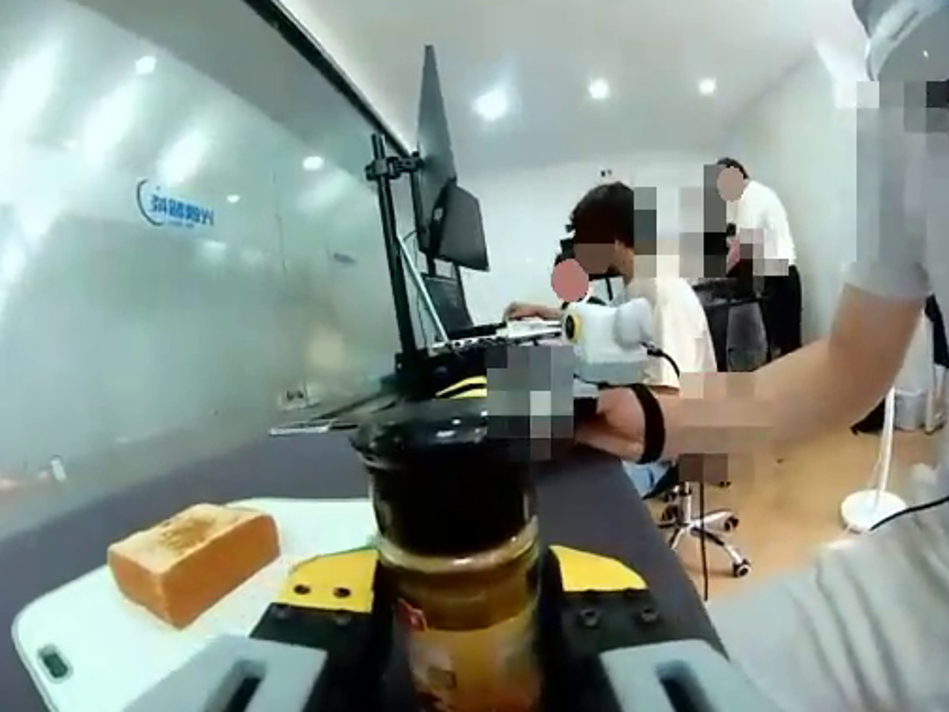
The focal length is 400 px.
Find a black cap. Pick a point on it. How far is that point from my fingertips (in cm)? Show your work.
Where the fingertips would meet: pixel (445, 534), depth ≈ 12.4 cm
Black cap: pixel (451, 484), depth ≈ 7.3 cm
Ahead = object depth - fingertip depth = 7.3 - 12.4 = -5.1 cm
Right of the fingertips ≈ 0.2 cm
Down from the fingertips ≈ -3.1 cm
Total distance = √(ahead² + right² + down²) = √((-5.1)² + 0.2² + (-3.1)²) = 6.0 cm
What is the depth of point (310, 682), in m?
0.051
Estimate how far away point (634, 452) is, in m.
0.342
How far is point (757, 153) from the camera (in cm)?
216.4
